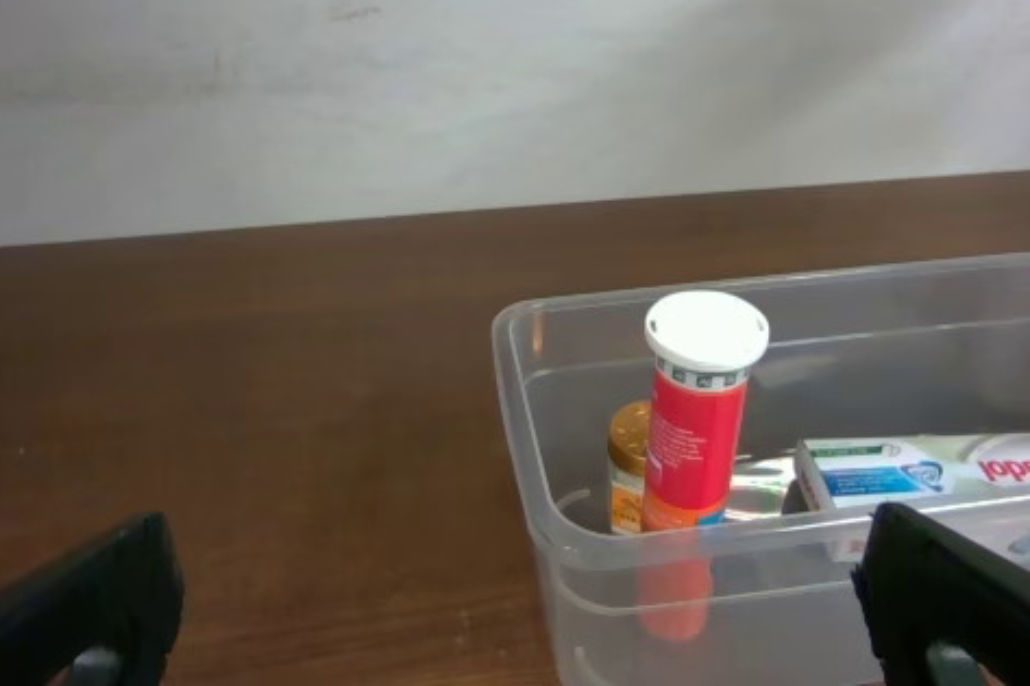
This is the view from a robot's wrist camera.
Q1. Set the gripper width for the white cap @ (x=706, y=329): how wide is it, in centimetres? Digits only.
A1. 3.4

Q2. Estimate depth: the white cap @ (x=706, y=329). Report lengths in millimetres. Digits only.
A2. 202

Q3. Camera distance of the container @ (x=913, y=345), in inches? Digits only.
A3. 13.1

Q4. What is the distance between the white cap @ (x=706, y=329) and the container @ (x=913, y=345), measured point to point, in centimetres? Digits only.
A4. 18.7

